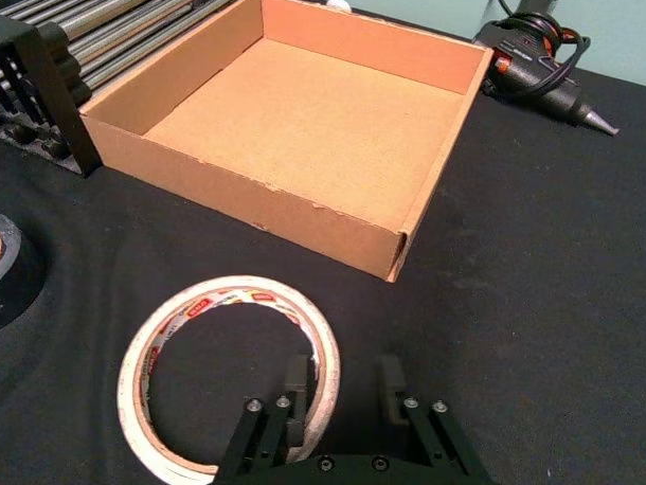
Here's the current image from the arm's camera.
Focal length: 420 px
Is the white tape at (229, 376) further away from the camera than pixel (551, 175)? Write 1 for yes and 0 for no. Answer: 0
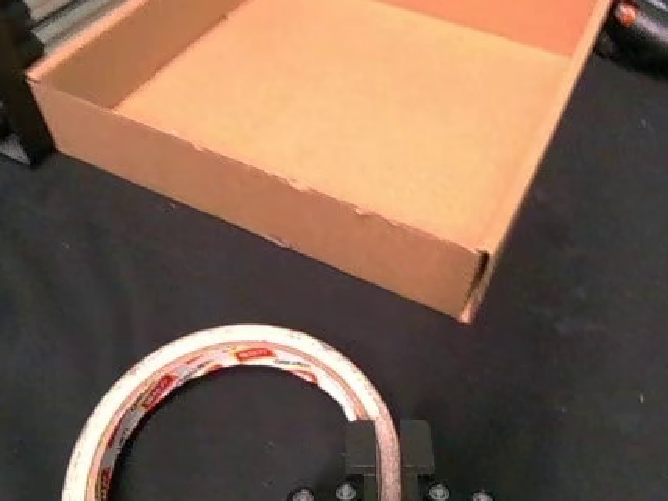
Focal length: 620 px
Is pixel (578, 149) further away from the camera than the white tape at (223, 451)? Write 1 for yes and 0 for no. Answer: 1
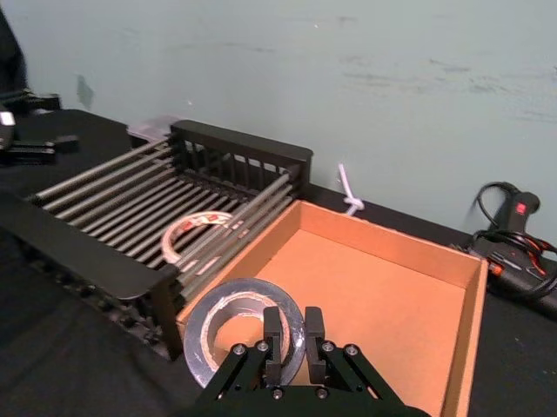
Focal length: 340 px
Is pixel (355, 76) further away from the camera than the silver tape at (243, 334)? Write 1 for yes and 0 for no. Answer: 1
